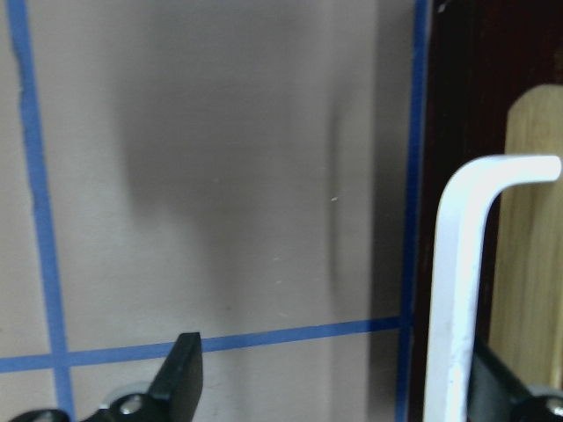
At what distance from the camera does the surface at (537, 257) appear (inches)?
6.0 in

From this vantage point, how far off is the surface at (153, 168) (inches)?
10.1 in

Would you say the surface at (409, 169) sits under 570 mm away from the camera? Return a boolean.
true

